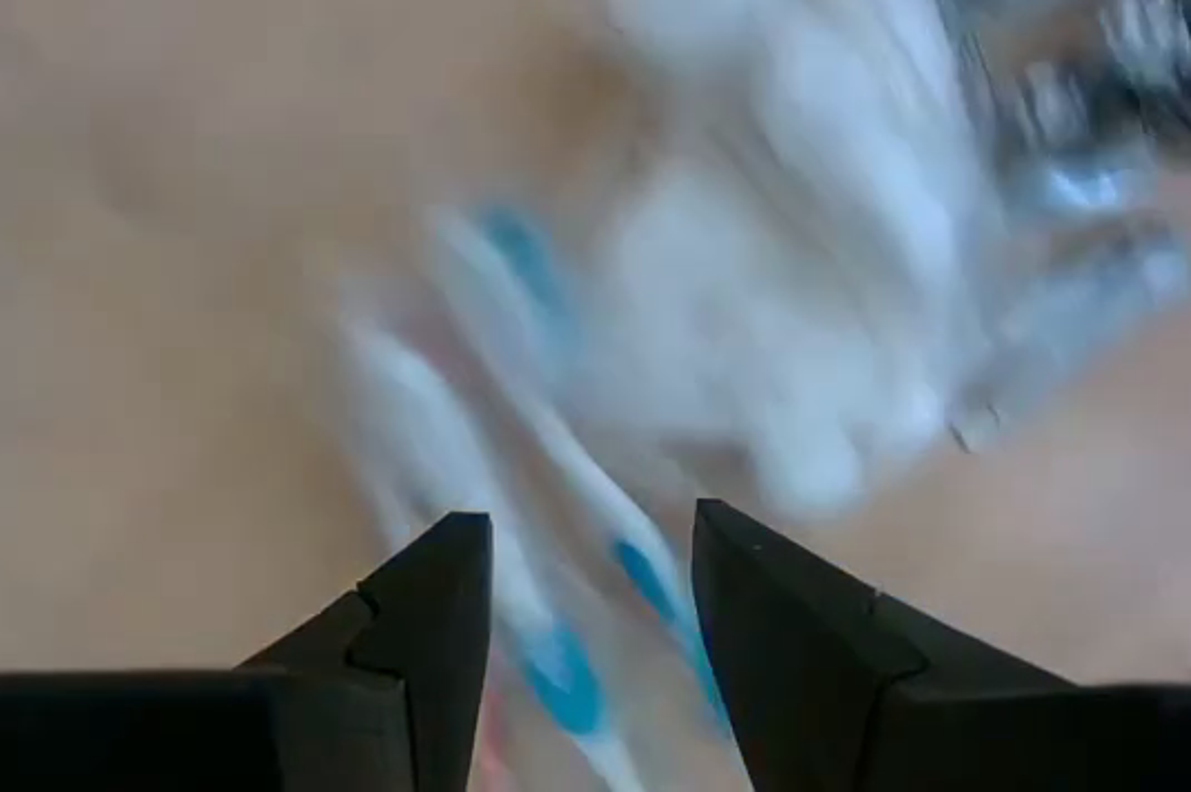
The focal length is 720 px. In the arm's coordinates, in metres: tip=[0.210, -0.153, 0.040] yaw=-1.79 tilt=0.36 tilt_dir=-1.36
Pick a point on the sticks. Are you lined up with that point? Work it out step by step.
Sticks: at (513, 561)
Spot straight below the gripper: (487, 437)
Error right in the picture: about 0.005 m
Error up in the picture: about -0.030 m
Picture right, in the arm's axes = (cos(yaw), sin(yaw)) = (cos(-1.79), sin(-1.79)) = (-0.217, -0.976)
Picture up, in the arm's axes = (-sin(yaw), cos(yaw)) = (0.976, -0.217)
Move = error right * picture right + error up * picture up = 0.005 * (-0.217, -0.976) + (-0.030) * (0.976, -0.217) = (-0.030, 0.002) m
New position = tip + move = (0.210, -0.153) + (-0.030, 0.002) = (0.180, -0.151) m
Distance to move = sqrt((-0.030)^2 + 0.002^2) = 0.030 m
Lined up (within 0.02 m)? 0.030 >= 0.02, so no
